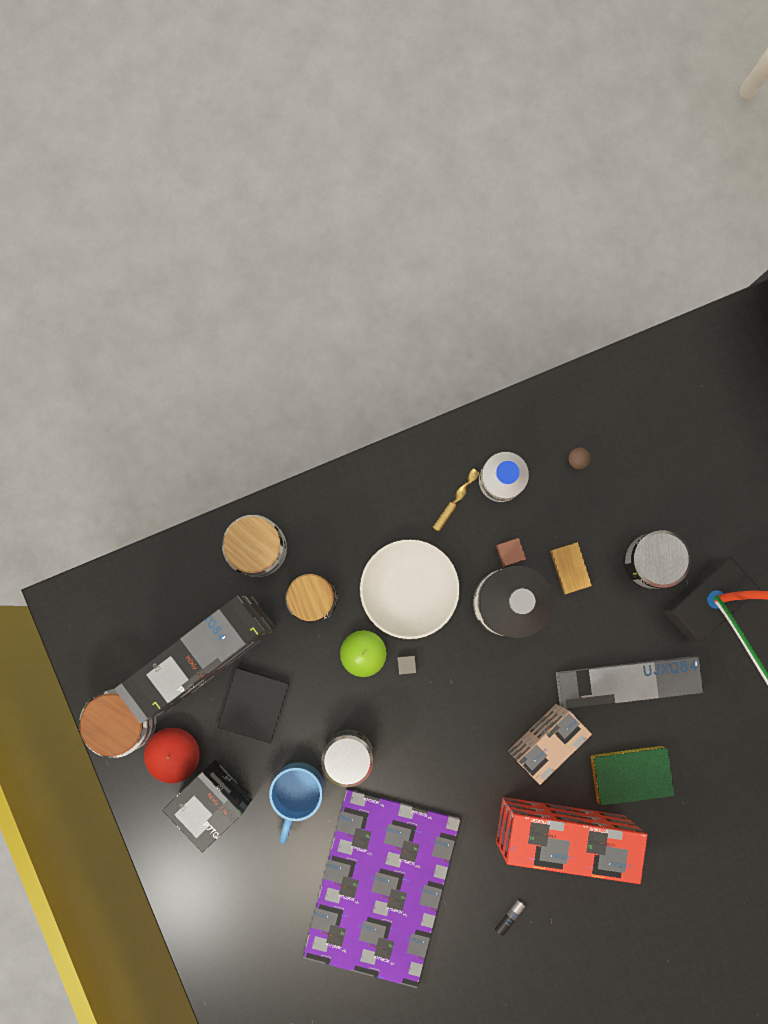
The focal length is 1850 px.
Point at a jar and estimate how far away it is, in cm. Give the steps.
Position in the image: (113, 726)
Endpoints: (84, 708), (142, 745)
Span in the image = sqrt((142 - 84)^2 + (745 - 708)^2) = 69 px
Physical span ≈ 8.8 cm
Depth = focal length * physical span / span in the image = 1850 * 8.8 / 69 = 235.9 cm
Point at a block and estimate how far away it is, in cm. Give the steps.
Position in the image: (570, 568)
Endpoints: (564, 547), (577, 589)
Span in the image = sqrt((577 - 564)^2 + (589 - 547)^2) = 44 px
Physical span ≈ 5.9 cm
Depth = focal length * physical span / span in the image = 1850 * 5.9 / 44 = 248.1 cm
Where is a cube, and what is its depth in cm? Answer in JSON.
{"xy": [511, 552], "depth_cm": 246.0}
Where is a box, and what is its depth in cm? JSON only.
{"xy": [195, 658], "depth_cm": 218.5}
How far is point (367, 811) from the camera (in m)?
2.448
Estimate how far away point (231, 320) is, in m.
3.231
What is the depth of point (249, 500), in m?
2.493
